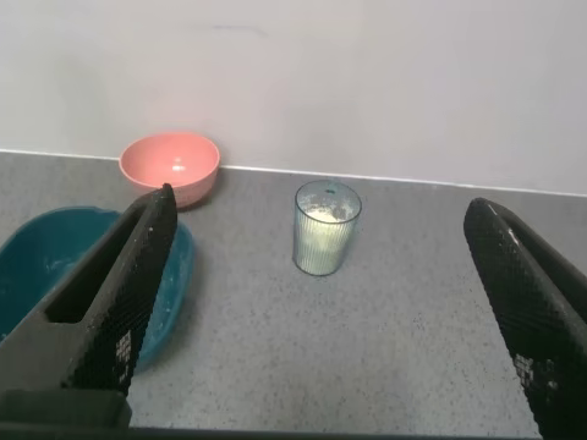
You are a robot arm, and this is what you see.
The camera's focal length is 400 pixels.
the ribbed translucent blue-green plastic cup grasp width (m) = 0.072
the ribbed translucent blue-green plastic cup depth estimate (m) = 0.519
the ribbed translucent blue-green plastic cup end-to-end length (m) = 0.125
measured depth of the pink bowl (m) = 0.651
